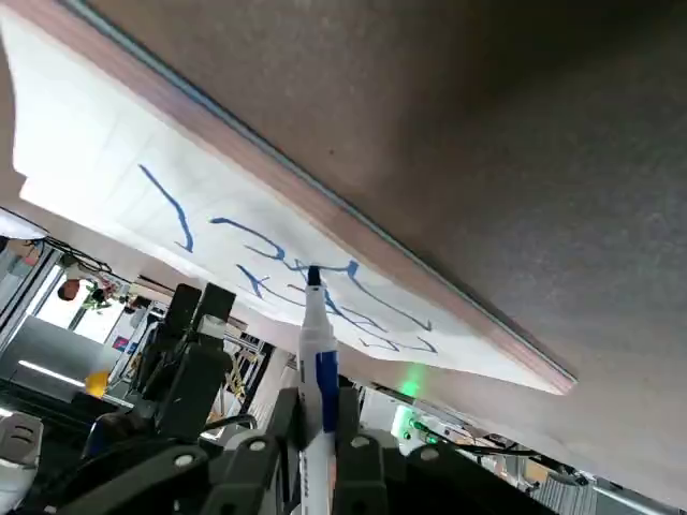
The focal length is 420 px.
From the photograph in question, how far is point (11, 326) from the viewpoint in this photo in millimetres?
1233

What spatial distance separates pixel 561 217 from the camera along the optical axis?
7.2 cm

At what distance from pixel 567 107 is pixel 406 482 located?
88mm

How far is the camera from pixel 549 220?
2.94 inches

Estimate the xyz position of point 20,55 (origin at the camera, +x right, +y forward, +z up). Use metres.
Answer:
(-0.065, 0.083, 0.041)

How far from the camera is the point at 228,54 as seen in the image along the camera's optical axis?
0.067 metres

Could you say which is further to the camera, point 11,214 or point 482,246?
point 11,214

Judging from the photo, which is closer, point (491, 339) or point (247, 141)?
point (247, 141)

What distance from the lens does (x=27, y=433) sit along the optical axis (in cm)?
26.1

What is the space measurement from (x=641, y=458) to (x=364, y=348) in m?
0.228

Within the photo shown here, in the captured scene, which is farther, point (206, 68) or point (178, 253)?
point (178, 253)

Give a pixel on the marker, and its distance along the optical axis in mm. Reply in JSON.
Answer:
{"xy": [315, 342], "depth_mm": 142}

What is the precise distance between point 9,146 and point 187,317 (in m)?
0.191

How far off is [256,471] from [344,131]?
0.079m

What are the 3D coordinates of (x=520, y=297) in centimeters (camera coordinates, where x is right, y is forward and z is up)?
(4.9, 11.5, -1.1)

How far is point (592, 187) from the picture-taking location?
6.2cm

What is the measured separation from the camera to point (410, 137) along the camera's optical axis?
0.225 feet

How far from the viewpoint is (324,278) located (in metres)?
0.149
